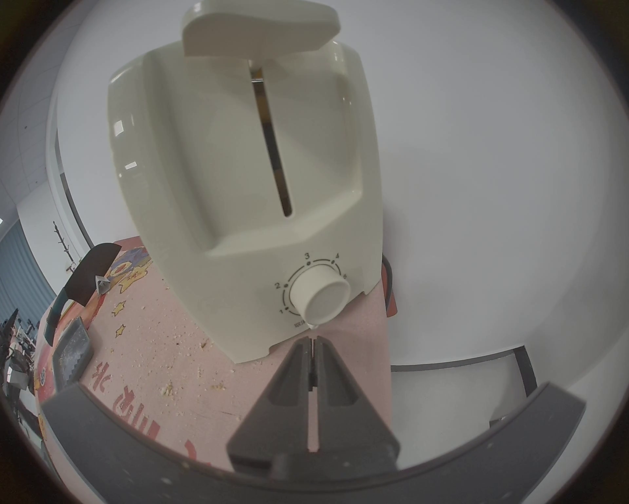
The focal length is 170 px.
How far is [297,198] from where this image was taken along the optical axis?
0.072 meters

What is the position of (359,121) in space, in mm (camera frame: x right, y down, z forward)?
(24, -67, 73)

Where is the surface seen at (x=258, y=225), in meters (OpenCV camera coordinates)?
(-0.022, -0.010, 0.067)

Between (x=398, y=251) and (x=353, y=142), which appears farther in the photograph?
(x=398, y=251)

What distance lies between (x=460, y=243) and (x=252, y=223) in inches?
14.45

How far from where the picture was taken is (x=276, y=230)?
0.070m

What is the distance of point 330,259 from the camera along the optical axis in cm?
8.7

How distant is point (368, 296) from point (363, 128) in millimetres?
115

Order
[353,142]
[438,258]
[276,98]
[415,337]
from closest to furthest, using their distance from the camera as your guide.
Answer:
[276,98] → [353,142] → [438,258] → [415,337]

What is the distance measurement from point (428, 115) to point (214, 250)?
0.971 ft

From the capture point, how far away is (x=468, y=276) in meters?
0.299

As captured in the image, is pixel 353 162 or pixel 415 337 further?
pixel 415 337

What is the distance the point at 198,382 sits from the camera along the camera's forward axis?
84 mm

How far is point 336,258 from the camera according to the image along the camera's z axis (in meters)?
0.089

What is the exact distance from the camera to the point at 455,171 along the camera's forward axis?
0.204 meters

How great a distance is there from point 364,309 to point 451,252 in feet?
0.948

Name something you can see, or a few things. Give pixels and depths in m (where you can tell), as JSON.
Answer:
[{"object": "lever", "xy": [260, 26]}, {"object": "round dial", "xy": [317, 298], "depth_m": 0.079}]

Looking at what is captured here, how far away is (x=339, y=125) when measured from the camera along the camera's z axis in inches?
2.77
